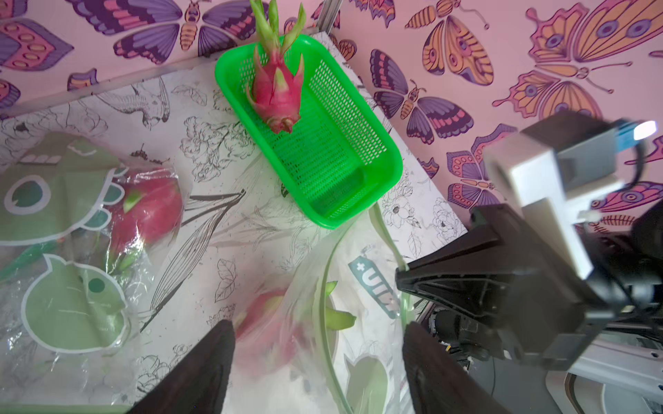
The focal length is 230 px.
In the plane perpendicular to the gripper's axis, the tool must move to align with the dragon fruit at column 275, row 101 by nine centimetres to the left and five centimetres up.
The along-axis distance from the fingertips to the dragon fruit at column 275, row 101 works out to forty-one centimetres.
